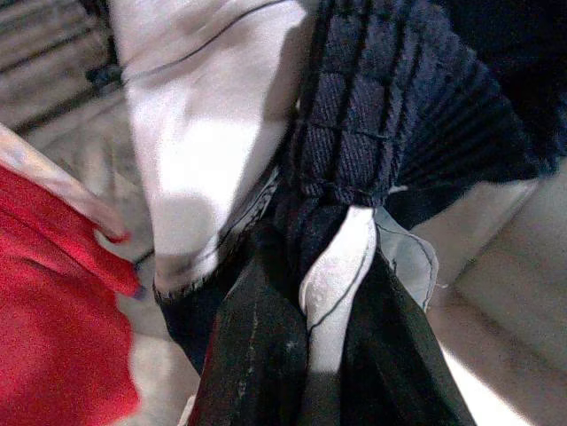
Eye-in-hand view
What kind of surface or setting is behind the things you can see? The background is a blurry, pale grey area that is hard to identify.
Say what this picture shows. A dark gripper is pinching a navy and white garment with a ribbed, elastic-looking band, and there is something red off to the left.
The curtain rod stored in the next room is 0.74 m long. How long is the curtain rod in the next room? 0.74 m
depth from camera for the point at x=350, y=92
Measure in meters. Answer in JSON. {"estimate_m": 0.061}
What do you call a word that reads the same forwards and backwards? A palindrome
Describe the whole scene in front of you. Your dark gripper fingers come up from the bottom edge and hold bunched navy and white fabric with visible stitching. A bright red item with a pale edge lies to the left. The background is pale and blurry, with darker streaks at the upper left.
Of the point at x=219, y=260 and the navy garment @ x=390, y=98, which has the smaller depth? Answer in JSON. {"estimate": "navy garment @ x=390, y=98"}
